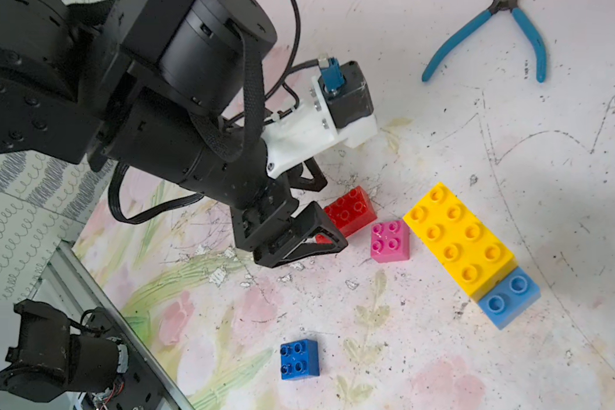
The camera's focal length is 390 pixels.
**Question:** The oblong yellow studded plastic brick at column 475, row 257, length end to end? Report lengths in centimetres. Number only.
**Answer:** 6.6

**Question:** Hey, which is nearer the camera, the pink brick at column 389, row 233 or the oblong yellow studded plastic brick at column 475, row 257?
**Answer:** oblong yellow studded plastic brick

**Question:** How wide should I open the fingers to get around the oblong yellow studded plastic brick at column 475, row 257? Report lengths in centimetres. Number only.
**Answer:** 3.0

